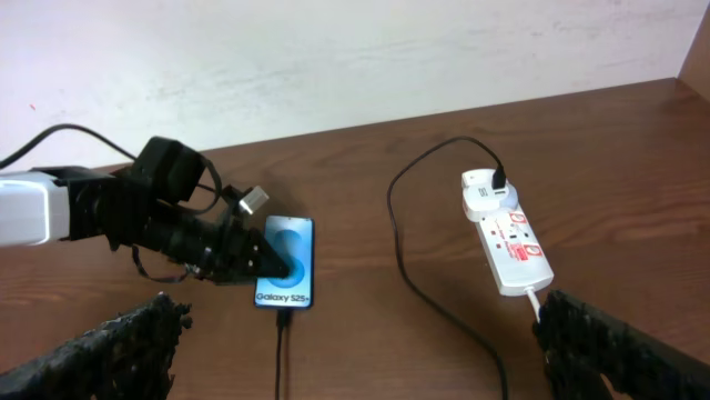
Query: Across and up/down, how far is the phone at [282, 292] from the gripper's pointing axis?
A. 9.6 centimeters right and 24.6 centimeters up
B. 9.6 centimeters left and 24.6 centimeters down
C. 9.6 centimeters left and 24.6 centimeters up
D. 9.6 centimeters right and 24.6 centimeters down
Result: B. 9.6 centimeters left and 24.6 centimeters down
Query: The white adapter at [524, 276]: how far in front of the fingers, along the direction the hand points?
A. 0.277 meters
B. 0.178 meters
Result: A. 0.277 meters
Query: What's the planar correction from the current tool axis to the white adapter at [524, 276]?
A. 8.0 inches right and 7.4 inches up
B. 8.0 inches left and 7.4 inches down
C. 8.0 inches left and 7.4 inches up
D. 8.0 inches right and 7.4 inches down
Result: D. 8.0 inches right and 7.4 inches down
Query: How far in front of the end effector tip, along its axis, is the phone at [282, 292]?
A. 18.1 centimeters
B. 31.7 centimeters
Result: B. 31.7 centimeters
